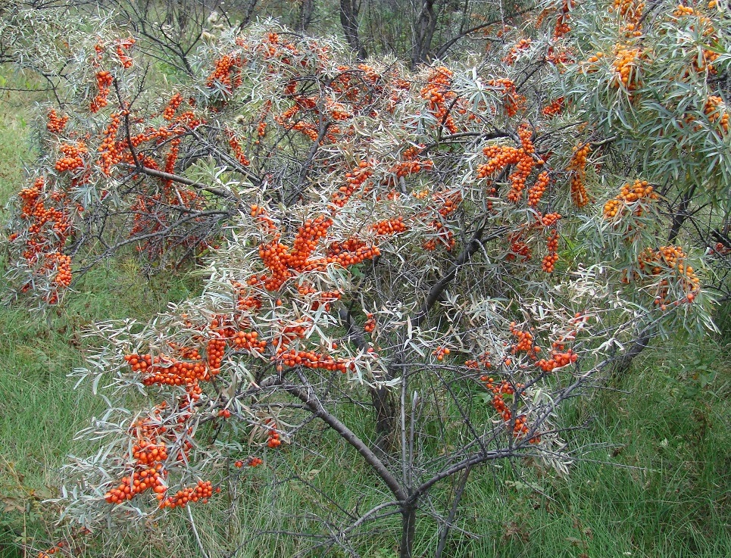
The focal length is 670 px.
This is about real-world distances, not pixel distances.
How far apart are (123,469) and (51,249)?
5.20 feet

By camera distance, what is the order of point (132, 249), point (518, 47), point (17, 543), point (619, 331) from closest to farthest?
point (619, 331) < point (17, 543) < point (518, 47) < point (132, 249)

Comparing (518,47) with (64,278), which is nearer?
(64,278)

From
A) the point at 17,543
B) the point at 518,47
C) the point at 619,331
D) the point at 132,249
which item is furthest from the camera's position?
the point at 132,249

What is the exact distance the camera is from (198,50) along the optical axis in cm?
434

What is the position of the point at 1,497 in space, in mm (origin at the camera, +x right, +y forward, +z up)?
(-1606, 2973, -965)

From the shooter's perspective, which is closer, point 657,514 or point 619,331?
point 619,331

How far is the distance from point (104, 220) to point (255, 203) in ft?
5.43

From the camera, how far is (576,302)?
8.36ft

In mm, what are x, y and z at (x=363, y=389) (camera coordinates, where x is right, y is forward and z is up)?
(-9, 3783, -621)

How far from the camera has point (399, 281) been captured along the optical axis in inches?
127

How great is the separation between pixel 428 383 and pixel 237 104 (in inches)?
78.1

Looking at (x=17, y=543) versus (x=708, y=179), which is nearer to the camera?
(x=708, y=179)

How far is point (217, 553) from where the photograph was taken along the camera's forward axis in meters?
2.96

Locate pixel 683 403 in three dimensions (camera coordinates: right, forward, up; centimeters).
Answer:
(187, 396, -73)

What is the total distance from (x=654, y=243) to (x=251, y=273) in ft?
5.13

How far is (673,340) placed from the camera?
4410mm

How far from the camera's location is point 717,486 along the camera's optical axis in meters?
3.39

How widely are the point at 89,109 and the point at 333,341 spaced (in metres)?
1.92

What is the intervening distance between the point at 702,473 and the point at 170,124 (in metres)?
3.34

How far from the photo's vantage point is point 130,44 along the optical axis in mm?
3402

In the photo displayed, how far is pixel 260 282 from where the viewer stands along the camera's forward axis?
6.99ft

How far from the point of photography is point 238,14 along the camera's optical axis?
26.8 feet
